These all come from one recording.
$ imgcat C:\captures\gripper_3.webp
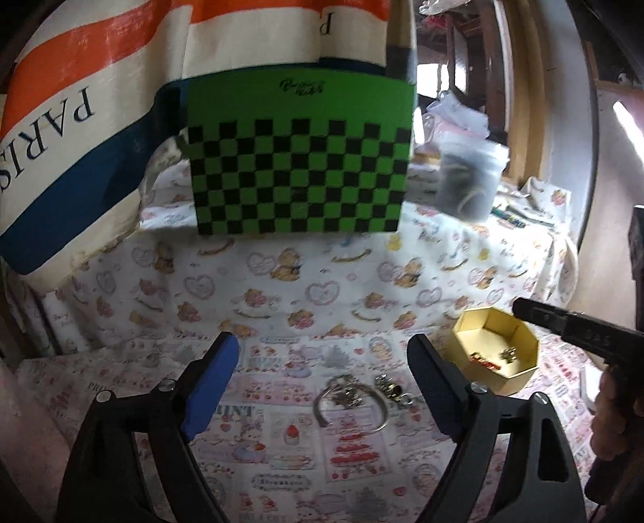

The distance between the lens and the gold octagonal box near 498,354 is 24.3 cm.
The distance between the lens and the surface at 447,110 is 35.1 cm.
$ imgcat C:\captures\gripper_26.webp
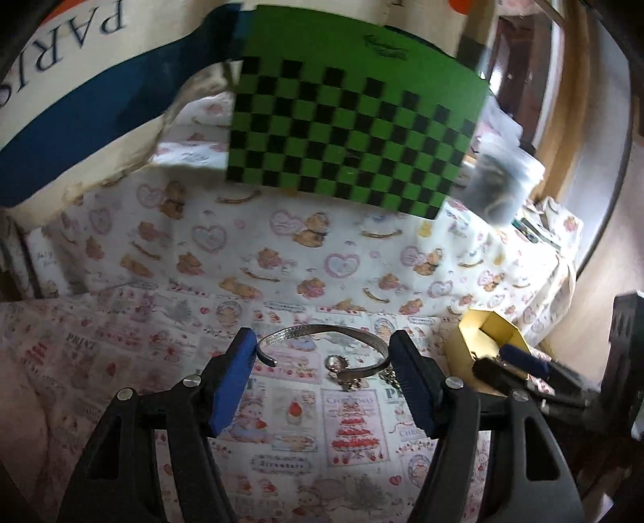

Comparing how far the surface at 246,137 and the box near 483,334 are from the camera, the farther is the box near 483,334.
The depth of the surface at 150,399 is 6.3 cm.
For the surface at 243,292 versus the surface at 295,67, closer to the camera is the surface at 295,67.
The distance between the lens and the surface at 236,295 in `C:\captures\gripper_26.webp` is 26.0 cm.
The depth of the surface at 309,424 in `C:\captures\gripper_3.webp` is 18.6 cm.
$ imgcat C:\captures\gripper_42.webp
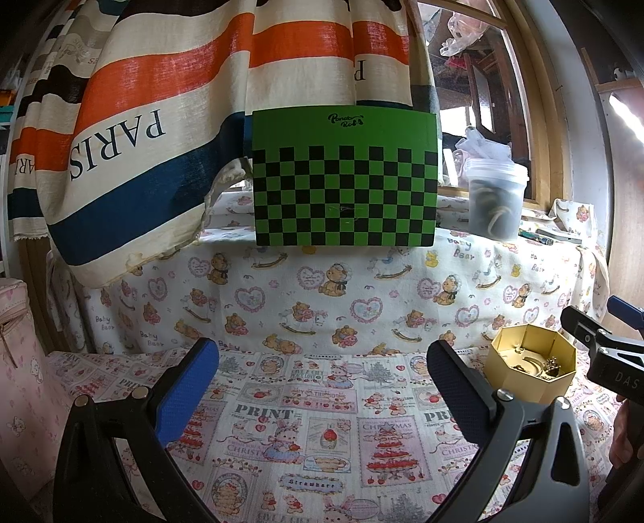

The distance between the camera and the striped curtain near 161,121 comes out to 19.4 cm.
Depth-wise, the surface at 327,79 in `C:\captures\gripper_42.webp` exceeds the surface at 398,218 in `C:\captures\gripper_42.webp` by 4.6 cm.
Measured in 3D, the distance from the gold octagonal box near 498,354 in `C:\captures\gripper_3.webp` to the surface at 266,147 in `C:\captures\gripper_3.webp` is 34.1 cm.
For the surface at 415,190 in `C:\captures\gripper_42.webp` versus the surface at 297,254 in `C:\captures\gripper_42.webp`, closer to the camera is the surface at 415,190 in `C:\captures\gripper_42.webp`.
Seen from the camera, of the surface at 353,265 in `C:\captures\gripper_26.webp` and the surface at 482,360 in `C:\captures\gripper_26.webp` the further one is the surface at 353,265 in `C:\captures\gripper_26.webp`.
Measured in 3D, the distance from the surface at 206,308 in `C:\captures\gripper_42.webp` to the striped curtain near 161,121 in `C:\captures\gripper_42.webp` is 23.1 cm.
